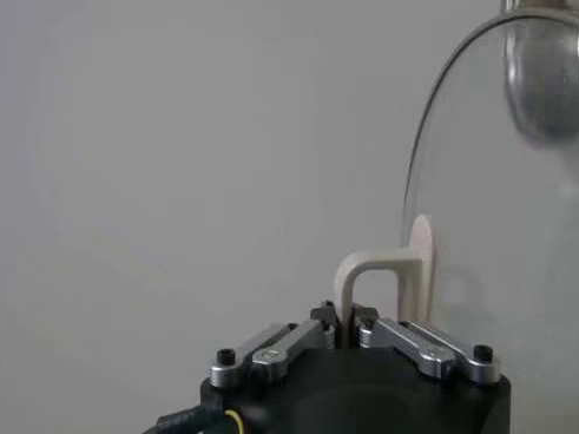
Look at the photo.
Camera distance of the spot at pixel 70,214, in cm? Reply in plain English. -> Roughly 69.5 cm.
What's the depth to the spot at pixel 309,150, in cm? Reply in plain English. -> It's roughly 59.9 cm from the lens.
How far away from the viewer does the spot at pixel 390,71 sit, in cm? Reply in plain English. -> Its depth is about 55.2 cm.
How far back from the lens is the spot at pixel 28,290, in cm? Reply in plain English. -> Its depth is about 74.2 cm.
